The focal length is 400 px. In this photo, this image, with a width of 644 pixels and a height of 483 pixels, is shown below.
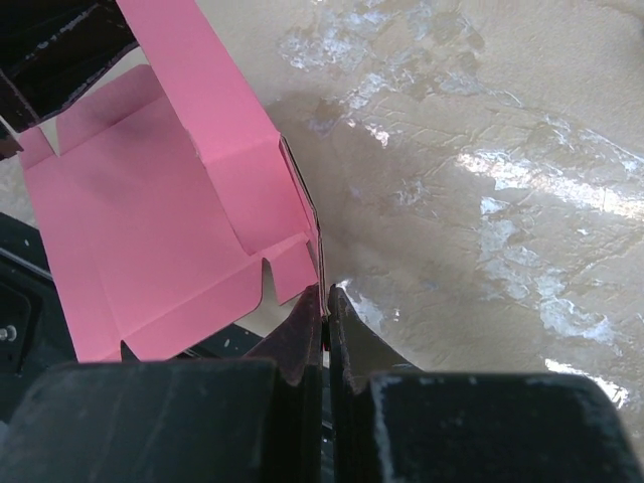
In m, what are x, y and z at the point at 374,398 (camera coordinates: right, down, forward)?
(0.004, 0.013, 0.033)

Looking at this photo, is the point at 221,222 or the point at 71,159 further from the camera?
the point at 71,159

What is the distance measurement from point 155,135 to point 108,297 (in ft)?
0.31

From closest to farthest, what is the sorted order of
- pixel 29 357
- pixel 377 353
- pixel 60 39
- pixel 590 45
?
1. pixel 377 353
2. pixel 60 39
3. pixel 590 45
4. pixel 29 357

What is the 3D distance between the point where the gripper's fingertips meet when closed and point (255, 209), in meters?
0.05

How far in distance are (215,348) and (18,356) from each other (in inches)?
7.42

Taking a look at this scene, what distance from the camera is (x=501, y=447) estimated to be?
29mm

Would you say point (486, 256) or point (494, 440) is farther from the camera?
point (486, 256)

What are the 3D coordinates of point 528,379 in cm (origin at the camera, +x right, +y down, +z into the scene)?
(1.7, 1.1, 3.3)

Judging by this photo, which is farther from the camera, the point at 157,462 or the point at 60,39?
the point at 60,39

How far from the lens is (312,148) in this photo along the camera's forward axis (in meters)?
0.25

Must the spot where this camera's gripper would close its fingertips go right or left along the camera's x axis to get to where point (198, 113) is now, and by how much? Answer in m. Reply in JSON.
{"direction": "left", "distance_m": 0.035}

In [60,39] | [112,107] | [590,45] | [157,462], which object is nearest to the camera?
[157,462]

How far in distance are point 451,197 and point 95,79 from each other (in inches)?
7.19

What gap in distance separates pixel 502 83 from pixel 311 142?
11.3cm

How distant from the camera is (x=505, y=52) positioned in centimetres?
20.9

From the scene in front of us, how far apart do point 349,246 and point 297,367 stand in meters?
0.17

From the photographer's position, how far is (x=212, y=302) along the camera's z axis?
18.8cm

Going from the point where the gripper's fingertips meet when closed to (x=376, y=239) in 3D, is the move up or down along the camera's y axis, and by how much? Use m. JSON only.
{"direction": "up", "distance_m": 0.022}

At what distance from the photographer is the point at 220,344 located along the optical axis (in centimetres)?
27.4

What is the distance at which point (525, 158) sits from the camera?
0.21m

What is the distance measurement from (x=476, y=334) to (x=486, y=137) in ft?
0.35

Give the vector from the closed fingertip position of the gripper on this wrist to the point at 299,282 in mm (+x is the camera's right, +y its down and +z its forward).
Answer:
(-12, -3, 25)

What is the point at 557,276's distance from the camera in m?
0.20

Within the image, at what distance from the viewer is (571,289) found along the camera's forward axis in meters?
0.20

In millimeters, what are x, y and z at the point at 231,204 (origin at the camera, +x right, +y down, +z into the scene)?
(-29, -13, 117)

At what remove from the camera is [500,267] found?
0.21m
